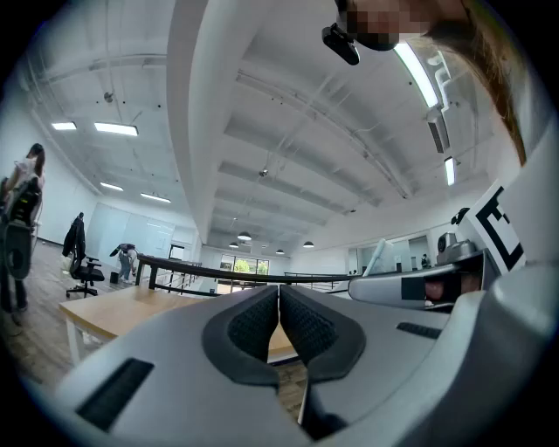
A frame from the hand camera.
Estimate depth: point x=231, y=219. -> roughly 691 cm
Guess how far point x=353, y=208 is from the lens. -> roughly 571 cm
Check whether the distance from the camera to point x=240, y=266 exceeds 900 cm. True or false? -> false
